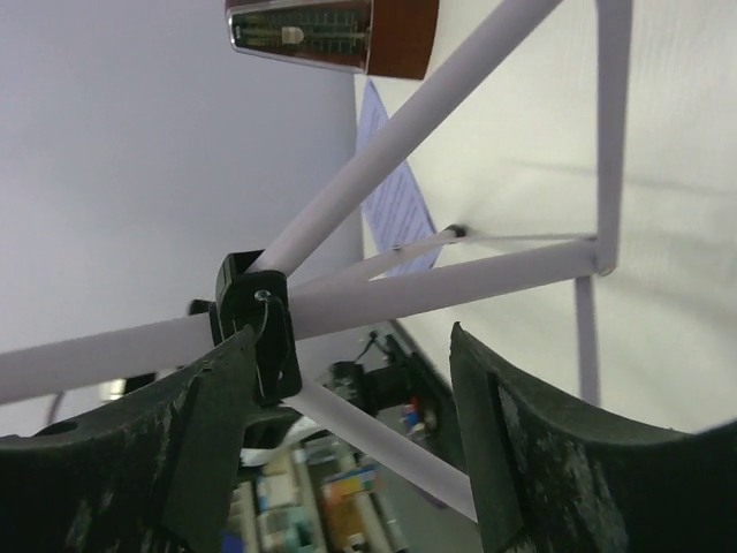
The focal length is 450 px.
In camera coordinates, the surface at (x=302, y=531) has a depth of 235.6 centimetres.
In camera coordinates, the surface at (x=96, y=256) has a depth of 76.8 centimetres.
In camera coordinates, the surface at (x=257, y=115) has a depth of 75.8 centimetres.
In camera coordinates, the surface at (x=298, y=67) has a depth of 74.7 centimetres.
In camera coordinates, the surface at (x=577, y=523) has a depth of 6.2 centimetres.
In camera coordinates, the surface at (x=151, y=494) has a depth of 7.5 centimetres.
